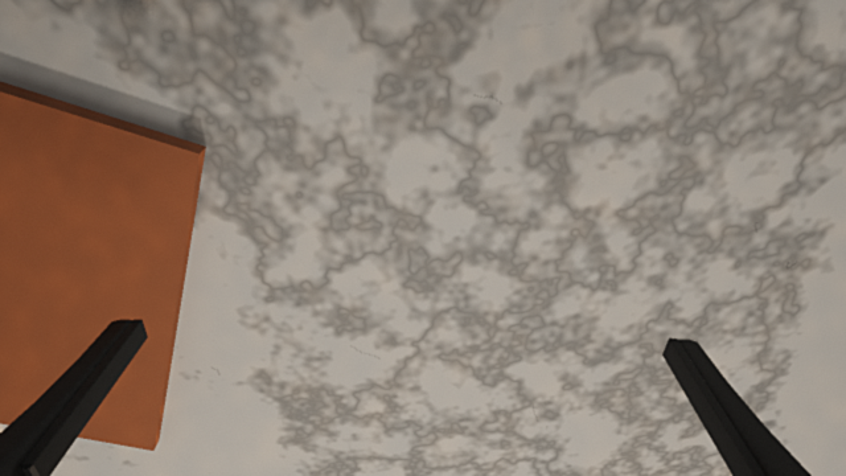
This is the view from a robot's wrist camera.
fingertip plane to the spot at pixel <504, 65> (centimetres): 3.3
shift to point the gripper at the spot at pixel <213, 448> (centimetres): left 6.6, down 7.9
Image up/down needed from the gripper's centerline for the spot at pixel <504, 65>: up
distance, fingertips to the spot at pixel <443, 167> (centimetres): 3.9
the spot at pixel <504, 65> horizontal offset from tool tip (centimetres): right 1.9
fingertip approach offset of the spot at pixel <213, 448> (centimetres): 3.4
